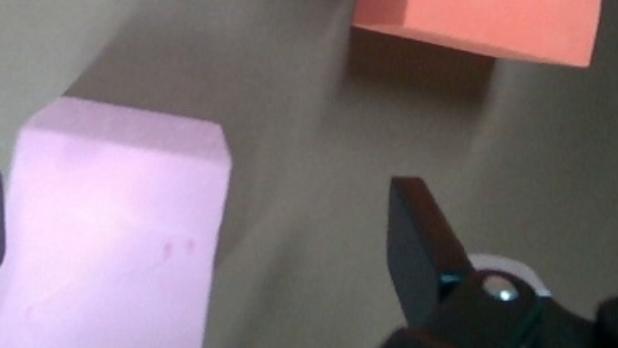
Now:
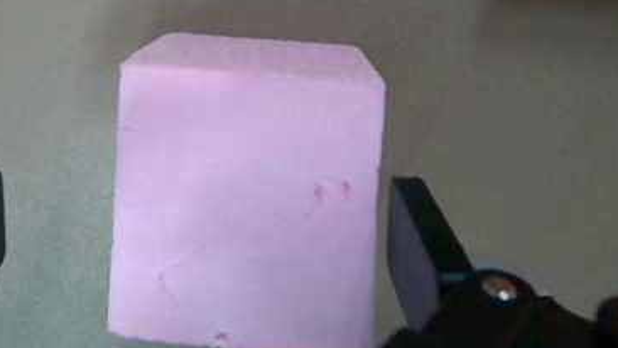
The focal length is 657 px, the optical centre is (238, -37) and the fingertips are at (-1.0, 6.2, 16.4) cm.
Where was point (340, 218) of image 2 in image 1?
[183, 270]
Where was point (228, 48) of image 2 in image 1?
[111, 117]
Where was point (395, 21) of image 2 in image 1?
[253, 105]
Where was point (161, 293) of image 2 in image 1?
[27, 324]
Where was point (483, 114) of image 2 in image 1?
[314, 190]
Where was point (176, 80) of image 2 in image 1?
[64, 144]
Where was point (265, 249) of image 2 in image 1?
[119, 292]
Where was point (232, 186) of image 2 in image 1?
[99, 237]
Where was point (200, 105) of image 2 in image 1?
[80, 166]
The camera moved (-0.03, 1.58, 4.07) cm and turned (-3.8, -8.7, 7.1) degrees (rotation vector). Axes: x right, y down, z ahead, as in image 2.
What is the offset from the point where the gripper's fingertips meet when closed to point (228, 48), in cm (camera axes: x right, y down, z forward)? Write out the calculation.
Match in image 1: (111, 117)
Lens distortion: small
Without the rotation = (111, 117) rotated by (3.8, 8.7, -7.1) degrees = (230, 78)
Parallax in y = 78 - 48 = 30 px
Pixels from centre = 78 - (-37) = 115 px
Depth = (focal length * move down - pixels from centre * move ahead) / parallax = (657 * 1.58 - 115 * 4.07) / 30 = (1038.06 - 468.05) / 30 = 570.01 / 30 = 19.0 cm
Right of the camera = (x - centre x) * depth / focal length = (228 - 238) * 19.0 / 657 = -0.3 cm
Down from the camera = (y - centre y) * depth / focal length = (48 - (-37)) * 19.0 / 657 = 2.5 cm
From the fingertips = (right, down, depth) - fingertips = (-0.3, 2.5, 19.0) - (-1.0, 6.2, 16.4) = (0.7, -3.7, 2.6) cm
Between the fingers? no
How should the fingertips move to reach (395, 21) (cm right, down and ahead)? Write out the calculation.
Match in image 1: (253, 105)
Lens distortion: small
Without the rotation = (253, 105) rotated by (3.8, 8.7, -7.1) degrees = (368, 53)
Parallax in y = 53 - 21 = 32 px
Pixels from centre = 53 - (-37) = 90 px
Depth = (focal length * move down - pixels from centre * move ahead) / parallax = (657 * 1.58 - 90 * 4.07) / 32 = (1038.06 - 366.3) / 32 = 671.76 / 32 = 21.0 cm
Right of the camera = (x - centre x) * depth / focal length = (395 - 238) * 21.0 / 657 = 5.0 cm
Down from the camera = (y - centre y) * depth / focal length = (21 - (-37)) * 21.0 / 657 = 1.9 cm
From the fingertips = (right, down, depth) - fingertips = (5.0, 1.9, 21.0) - (-1.0, 6.2, 16.4) = (6.0, -4.3, 4.6) cm
Between the fingers? no
